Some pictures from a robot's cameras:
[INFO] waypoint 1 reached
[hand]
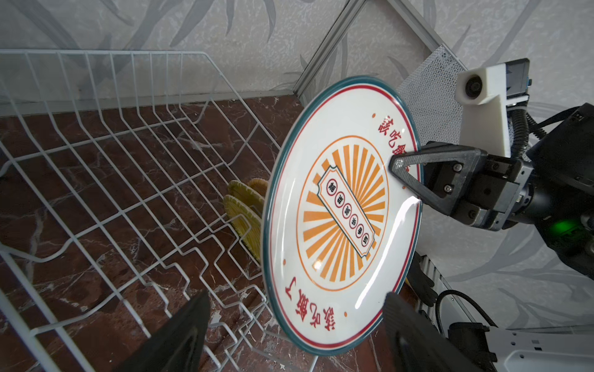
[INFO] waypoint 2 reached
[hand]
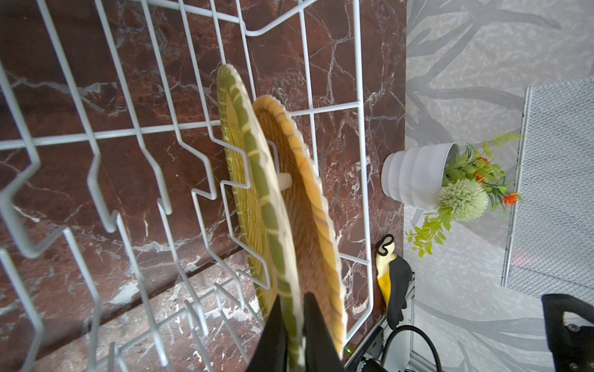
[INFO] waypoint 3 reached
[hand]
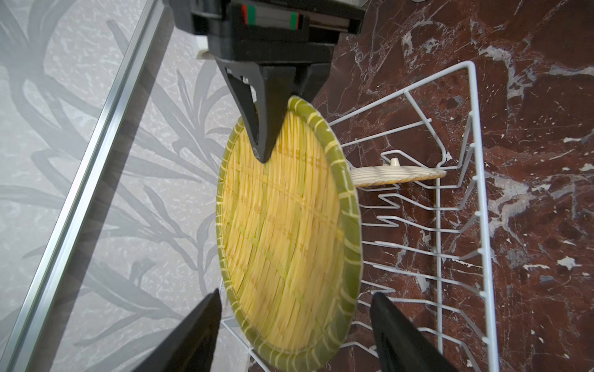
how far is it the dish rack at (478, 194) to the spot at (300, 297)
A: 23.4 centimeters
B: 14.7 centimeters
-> B
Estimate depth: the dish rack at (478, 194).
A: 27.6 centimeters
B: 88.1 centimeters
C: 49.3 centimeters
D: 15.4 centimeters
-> D
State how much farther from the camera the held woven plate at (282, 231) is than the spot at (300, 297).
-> 2.4 centimeters.
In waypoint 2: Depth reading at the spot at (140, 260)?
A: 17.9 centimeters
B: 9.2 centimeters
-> A
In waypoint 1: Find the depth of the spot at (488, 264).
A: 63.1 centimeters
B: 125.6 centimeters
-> A
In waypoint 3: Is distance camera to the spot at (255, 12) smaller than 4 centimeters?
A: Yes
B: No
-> B
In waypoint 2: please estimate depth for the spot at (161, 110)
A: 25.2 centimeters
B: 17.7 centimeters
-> B
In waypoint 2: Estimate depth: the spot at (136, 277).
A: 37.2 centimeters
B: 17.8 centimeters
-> B
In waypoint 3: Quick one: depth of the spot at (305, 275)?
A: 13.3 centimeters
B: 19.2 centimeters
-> A
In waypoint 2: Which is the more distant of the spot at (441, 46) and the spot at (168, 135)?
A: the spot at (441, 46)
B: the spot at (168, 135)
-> A
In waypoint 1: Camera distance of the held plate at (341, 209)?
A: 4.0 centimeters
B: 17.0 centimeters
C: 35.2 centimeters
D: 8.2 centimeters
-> B
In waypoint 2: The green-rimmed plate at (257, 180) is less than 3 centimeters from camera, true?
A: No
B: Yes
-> A
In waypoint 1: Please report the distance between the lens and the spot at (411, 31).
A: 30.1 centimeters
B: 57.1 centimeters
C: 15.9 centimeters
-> B
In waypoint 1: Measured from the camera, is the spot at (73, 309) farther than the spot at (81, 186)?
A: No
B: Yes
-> A
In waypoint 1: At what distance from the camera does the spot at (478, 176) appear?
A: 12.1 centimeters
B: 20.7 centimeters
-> B
